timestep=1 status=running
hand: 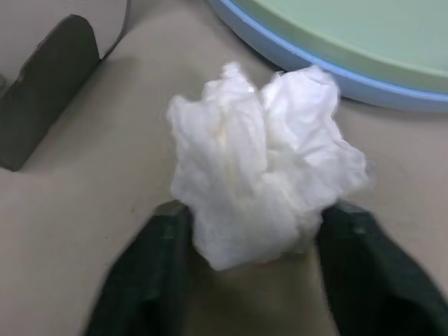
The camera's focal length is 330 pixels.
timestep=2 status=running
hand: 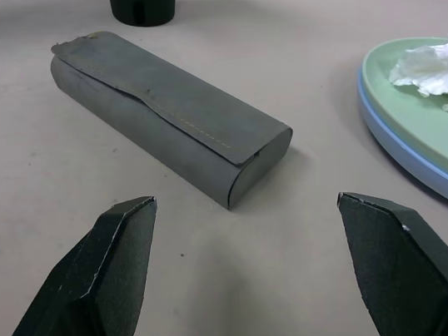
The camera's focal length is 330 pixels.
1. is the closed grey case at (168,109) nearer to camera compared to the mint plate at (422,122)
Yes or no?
Yes.
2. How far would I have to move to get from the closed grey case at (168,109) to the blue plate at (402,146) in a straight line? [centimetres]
12.4
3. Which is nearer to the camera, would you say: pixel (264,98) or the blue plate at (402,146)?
blue plate at (402,146)
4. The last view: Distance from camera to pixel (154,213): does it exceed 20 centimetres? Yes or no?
No.
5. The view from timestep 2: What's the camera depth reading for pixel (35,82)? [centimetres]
22.3
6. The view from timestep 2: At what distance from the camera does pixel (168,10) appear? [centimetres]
29.2
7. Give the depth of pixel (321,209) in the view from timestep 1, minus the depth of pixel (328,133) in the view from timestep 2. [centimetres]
-13.1
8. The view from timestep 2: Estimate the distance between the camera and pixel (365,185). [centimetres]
18.9
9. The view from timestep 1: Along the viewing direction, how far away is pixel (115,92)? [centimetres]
12.0
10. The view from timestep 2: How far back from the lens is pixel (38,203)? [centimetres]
15.9
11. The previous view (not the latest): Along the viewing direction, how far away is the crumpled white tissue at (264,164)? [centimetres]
8.0
